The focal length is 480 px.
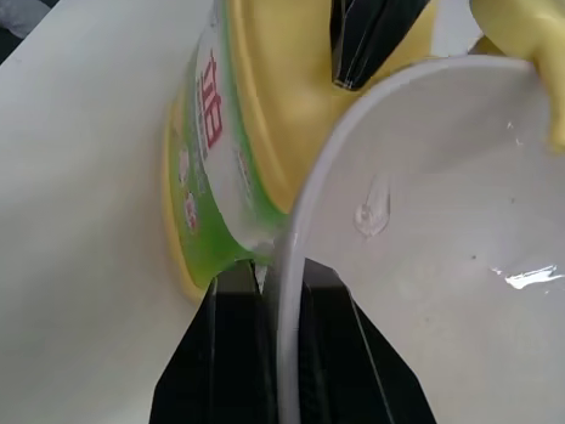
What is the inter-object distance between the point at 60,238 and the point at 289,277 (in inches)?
8.97

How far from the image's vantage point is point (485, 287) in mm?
147

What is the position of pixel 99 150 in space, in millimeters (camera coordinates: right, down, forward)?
(-116, -39, 297)

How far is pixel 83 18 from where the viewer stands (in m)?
0.333

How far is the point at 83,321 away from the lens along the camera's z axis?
24.9 centimetres

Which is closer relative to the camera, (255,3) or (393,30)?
(393,30)

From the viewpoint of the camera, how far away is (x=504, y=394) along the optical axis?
142 mm

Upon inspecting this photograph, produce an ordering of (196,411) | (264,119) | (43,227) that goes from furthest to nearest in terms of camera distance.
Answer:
(43,227) > (264,119) > (196,411)

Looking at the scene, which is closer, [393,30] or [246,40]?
[393,30]

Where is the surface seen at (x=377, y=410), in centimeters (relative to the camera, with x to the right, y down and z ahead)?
(1.2, 2.5, 6.1)

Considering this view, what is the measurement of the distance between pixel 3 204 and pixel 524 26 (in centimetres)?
25.7

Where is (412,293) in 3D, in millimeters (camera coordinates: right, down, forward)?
(37, 23, 139)

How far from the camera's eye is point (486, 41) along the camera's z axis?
122 mm

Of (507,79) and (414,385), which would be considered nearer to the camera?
(414,385)

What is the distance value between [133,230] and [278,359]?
0.232 m

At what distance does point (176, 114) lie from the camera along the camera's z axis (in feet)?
0.901

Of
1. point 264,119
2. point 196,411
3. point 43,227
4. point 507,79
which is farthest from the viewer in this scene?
point 43,227

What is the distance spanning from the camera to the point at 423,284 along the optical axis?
5.54 inches

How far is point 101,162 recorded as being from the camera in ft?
0.964

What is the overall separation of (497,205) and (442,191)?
19 millimetres

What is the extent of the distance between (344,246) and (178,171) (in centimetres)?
16.1

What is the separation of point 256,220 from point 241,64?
0.061 m

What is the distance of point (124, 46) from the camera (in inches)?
13.38
